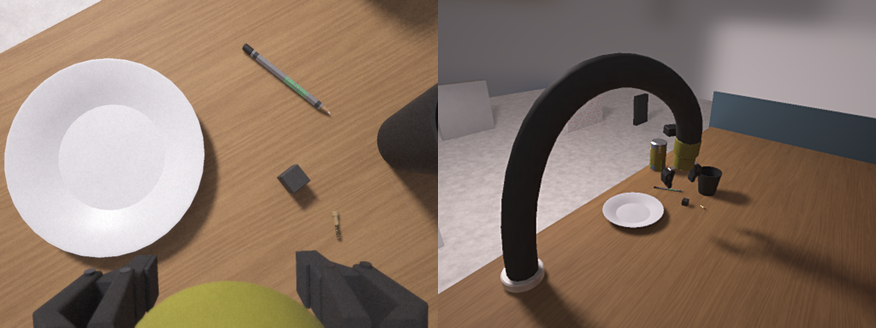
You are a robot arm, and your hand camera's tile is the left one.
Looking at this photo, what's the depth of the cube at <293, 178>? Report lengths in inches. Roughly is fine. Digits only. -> 9
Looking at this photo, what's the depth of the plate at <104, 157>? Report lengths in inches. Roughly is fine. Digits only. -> 10
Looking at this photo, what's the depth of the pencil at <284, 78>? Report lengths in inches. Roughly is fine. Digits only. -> 10
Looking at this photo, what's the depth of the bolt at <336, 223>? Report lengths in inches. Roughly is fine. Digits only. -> 10
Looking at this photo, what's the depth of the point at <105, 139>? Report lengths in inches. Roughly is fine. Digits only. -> 10
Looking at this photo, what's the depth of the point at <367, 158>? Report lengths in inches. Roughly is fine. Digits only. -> 10
